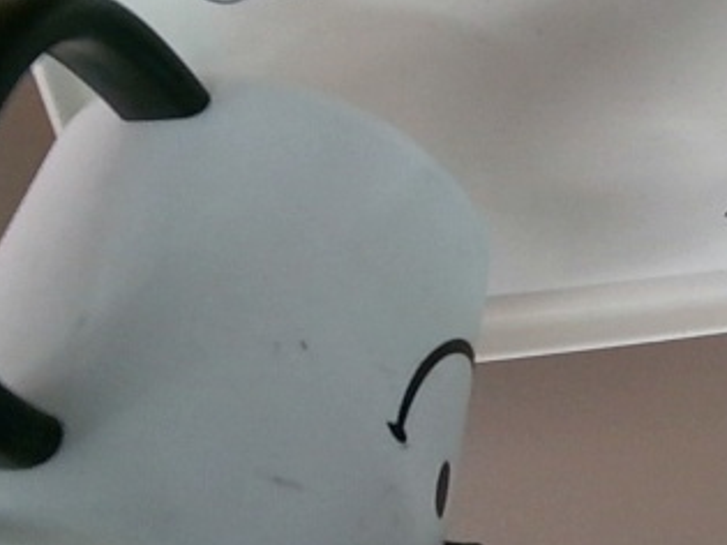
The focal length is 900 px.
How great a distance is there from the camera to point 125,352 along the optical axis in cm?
11.9

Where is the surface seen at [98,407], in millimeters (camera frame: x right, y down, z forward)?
(-32, 17, 115)

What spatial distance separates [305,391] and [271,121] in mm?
45

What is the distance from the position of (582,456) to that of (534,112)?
14.8 centimetres

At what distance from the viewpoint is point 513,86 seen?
0.249 metres

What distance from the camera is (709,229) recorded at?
27.8 cm

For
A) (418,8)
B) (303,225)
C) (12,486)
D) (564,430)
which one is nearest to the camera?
(12,486)

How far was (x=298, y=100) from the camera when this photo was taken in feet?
0.479

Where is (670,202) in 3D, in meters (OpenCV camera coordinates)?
(0.097, -0.022, 0.272)

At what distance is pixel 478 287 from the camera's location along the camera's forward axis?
163 millimetres

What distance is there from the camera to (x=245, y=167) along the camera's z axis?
13.6cm

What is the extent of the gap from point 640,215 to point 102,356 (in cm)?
19.9

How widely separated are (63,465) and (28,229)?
40mm

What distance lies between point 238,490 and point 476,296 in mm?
63

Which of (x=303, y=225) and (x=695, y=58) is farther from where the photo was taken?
(x=695, y=58)

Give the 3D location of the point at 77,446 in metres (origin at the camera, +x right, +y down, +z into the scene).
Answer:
(-0.034, 0.021, 0.113)

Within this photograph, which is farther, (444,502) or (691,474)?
(691,474)

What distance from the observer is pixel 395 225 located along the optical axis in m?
0.143

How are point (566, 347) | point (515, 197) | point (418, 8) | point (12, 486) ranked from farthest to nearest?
1. point (566, 347)
2. point (515, 197)
3. point (418, 8)
4. point (12, 486)

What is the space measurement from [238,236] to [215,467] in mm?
33

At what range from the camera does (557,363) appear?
0.310m

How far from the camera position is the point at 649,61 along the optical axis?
246 mm

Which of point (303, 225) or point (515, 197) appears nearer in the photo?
point (303, 225)
